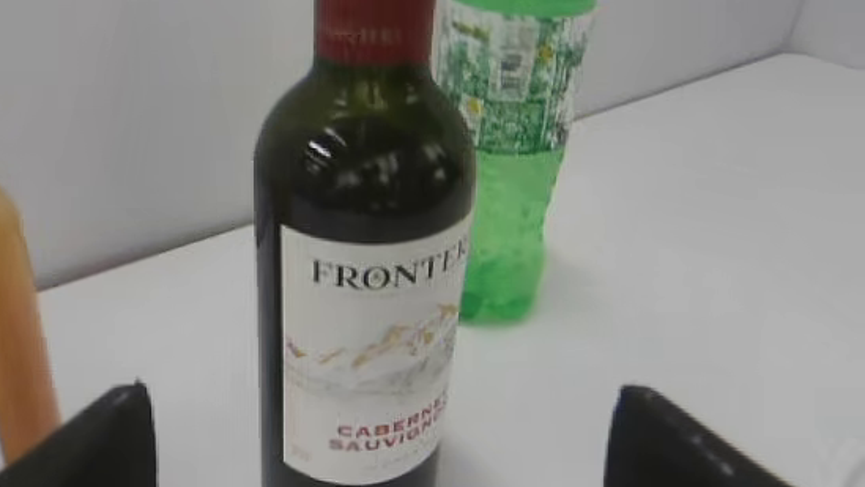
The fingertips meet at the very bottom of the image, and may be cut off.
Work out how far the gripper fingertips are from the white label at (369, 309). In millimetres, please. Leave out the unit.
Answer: 76
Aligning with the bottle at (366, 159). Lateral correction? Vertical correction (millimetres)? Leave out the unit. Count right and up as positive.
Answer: -2, 28
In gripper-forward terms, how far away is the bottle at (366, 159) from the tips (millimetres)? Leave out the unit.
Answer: 75
